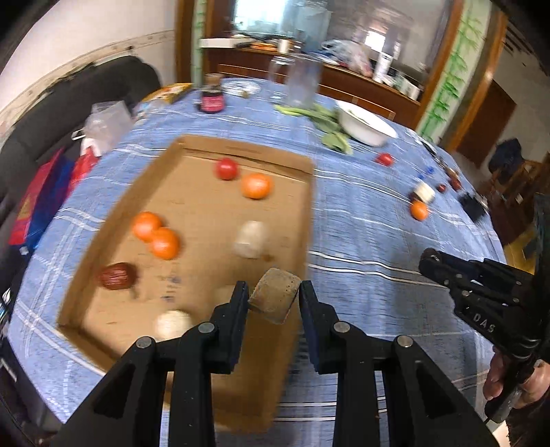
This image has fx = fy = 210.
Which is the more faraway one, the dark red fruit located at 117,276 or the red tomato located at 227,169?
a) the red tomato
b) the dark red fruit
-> a)
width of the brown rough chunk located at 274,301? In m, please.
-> 0.022 metres
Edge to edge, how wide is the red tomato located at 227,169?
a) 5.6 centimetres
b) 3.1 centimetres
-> b)
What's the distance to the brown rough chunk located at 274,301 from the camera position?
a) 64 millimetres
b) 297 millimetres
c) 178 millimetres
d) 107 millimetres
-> d)
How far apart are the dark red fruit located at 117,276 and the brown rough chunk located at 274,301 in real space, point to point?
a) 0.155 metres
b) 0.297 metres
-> a)
